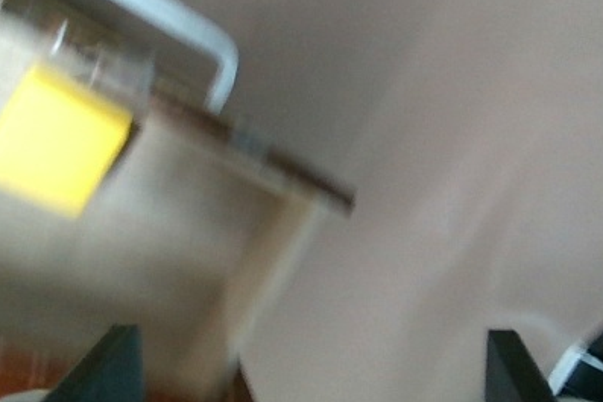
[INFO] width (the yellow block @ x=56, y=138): 6 cm.
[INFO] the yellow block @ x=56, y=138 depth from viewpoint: 29 cm.
